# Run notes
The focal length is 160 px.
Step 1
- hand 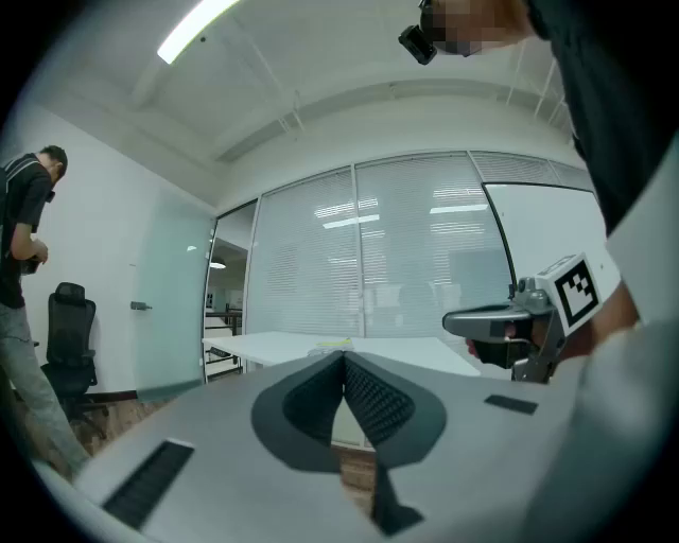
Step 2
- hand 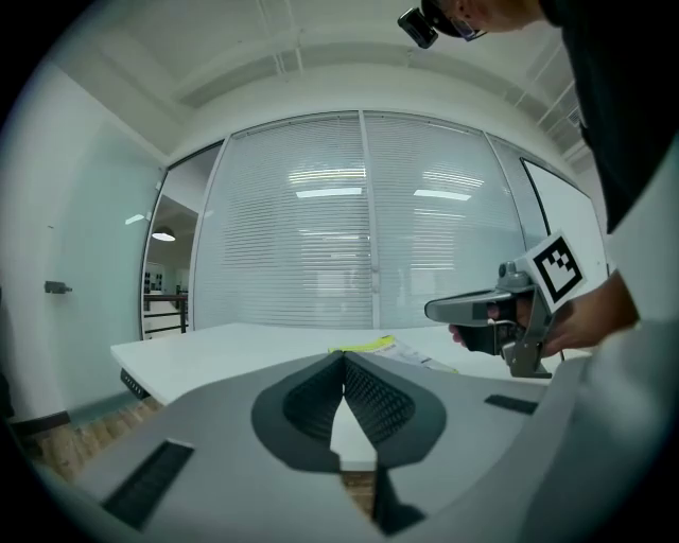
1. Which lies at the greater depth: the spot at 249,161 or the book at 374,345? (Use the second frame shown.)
The spot at 249,161
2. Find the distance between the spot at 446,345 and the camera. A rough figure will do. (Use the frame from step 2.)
0.4 m
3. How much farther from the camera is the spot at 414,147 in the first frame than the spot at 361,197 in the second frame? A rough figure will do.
0.3 m
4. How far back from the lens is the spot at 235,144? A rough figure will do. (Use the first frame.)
1.8 m
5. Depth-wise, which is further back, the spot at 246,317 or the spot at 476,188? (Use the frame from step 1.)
The spot at 246,317
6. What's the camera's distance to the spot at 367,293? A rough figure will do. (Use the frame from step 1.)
1.0 m
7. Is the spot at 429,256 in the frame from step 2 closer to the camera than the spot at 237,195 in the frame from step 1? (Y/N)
Y
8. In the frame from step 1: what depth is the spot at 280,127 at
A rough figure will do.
1.7 m
